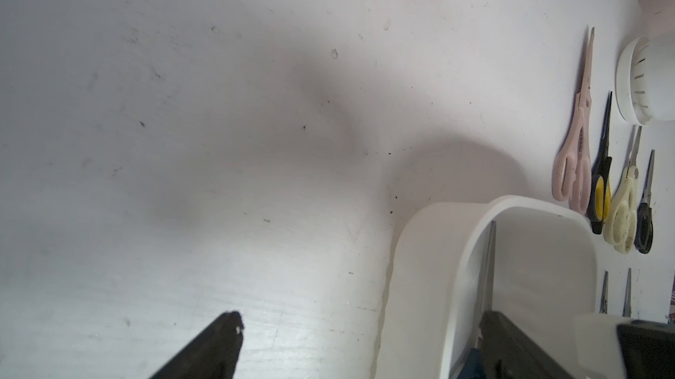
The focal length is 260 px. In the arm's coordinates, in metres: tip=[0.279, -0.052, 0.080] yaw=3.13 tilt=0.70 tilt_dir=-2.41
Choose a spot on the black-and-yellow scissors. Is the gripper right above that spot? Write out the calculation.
Black-and-yellow scissors: at (600, 198)
Going straight down, the gripper lands at: (300, 264)
Gap right in the image ~ 0.382 m
Gap up in the image ~ 0.012 m
Image right, in the arm's axes = (cos(yaw), sin(yaw)) = (cos(3.13), sin(3.13)) = (-1.000, 0.012)
Image up, in the arm's axes = (-sin(yaw), cos(yaw)) = (-0.012, -1.000)
Move = gap right * image right + gap up * image up = 0.382 * (-1.000, 0.012) + 0.012 * (-0.012, -1.000) = (-0.382, -0.007) m
New position = tip + move = (0.279, -0.052) + (-0.382, -0.007) = (-0.103, -0.059) m
Distance to move = sqrt((-0.382)**2 + (-0.007)**2) = 0.382 m
Lined up (within 0.02 m)? 0.382 >= 0.02, so no
